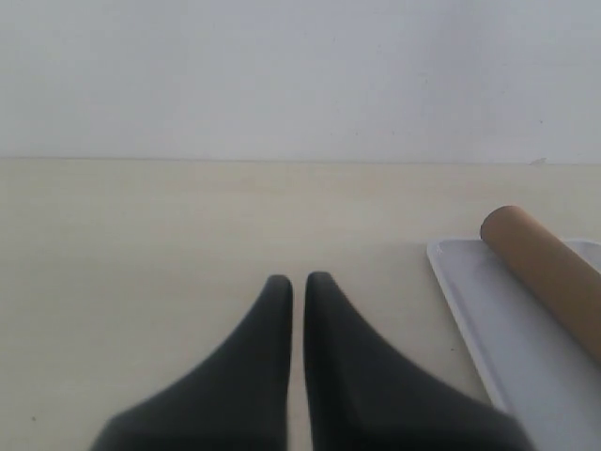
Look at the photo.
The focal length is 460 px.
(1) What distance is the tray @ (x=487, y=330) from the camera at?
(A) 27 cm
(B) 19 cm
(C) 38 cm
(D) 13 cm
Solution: C
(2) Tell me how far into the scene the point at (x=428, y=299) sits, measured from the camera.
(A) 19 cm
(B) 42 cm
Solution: B
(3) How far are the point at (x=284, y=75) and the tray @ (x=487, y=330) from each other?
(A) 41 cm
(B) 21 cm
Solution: A
